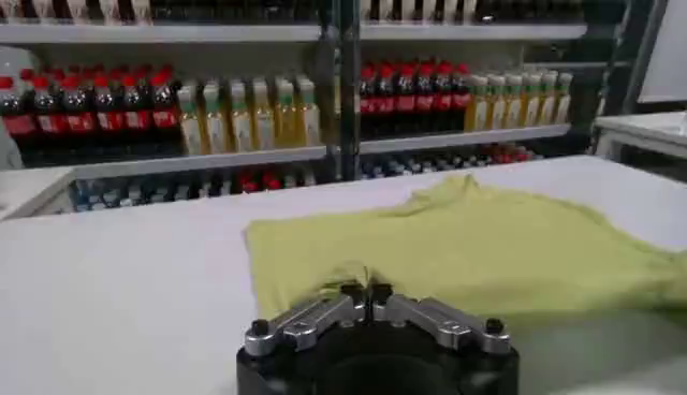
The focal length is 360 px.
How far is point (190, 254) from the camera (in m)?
0.46
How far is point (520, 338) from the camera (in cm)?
32.6
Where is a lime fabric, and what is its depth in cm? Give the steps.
Position in the image: (513, 254)
Edge pixels: (248, 245), (659, 249)
Size in the image = sqrt((659 - 248)**2 + (249 - 245)**2) = 411 px
True size ~ 54.7 cm
Depth = focal length * true size / size in the image = 360 * 54.7 / 411 = 47.9 cm
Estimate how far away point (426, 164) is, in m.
1.44
